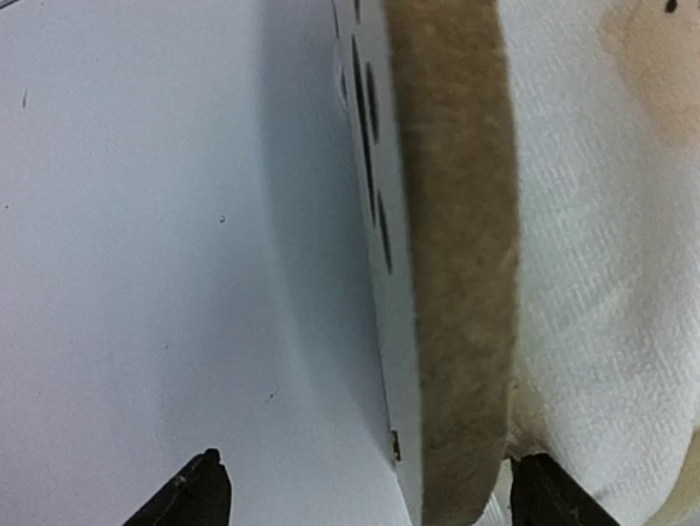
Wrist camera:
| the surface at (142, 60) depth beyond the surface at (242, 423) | 10.0 centimetres |
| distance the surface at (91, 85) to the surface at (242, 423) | 31.3 centimetres |
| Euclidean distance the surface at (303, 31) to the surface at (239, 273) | 20.8 centimetres |
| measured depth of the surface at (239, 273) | 29.8 centimetres |
